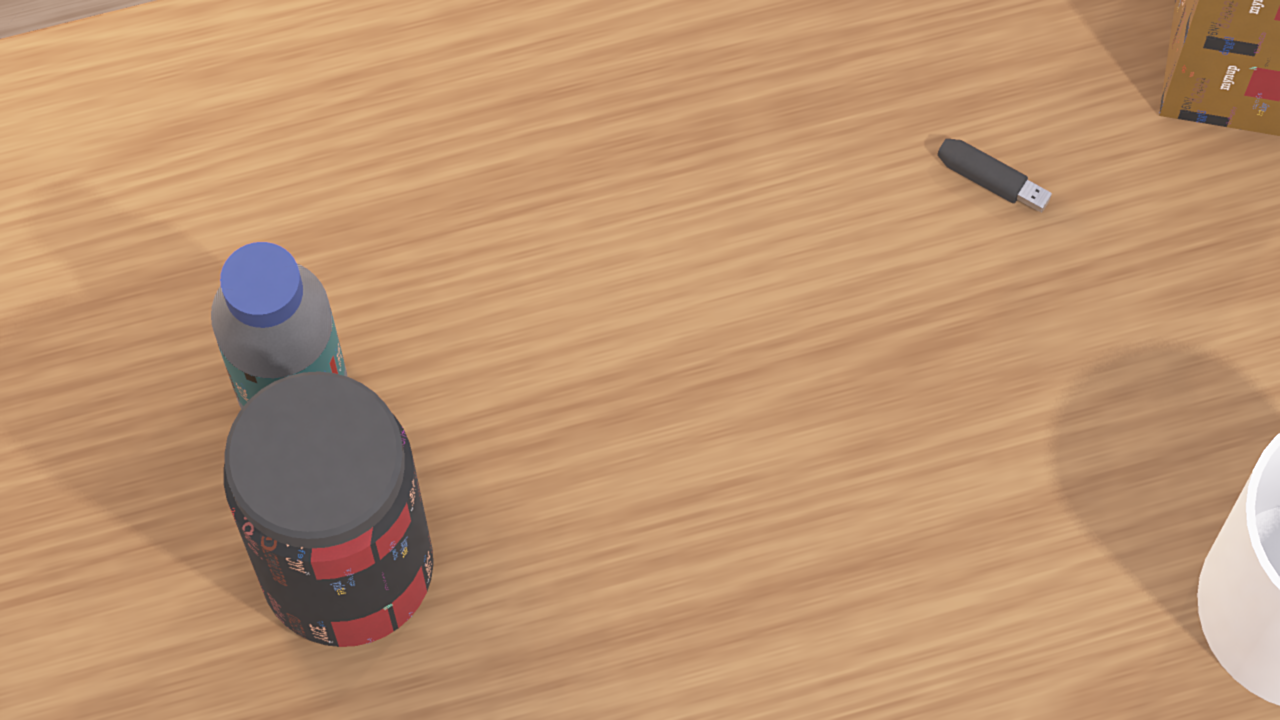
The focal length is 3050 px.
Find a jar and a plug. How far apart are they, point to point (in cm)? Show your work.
Jar: pixel (329, 508), depth ~ 109.4 cm
Plug: pixel (992, 174), depth ~ 127.7 cm
Offset in the image plane ~ 29.0 cm
Depth offset = 127.7 - 109.4 = 18.3 cm
Total distance = sqrt(offset in the image plane**2 + depth offset**2) = sqrt(29.0**2 + 18.3**2) = 34.3 cm
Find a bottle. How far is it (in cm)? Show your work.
Location: (272, 320)
Opposite edges: (215, 335), (328, 300)
Size in the image = sqrt((328 - 215)**2 + (335 - 300)**2) = 118 px
Actual size ~ 4.5 cm
Depth = focal length * actual size / size in the image = 3050 * 4.5 / 118 = 116.3 cm
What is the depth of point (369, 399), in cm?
111.0
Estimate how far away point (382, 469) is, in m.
1.099
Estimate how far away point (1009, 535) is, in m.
1.231
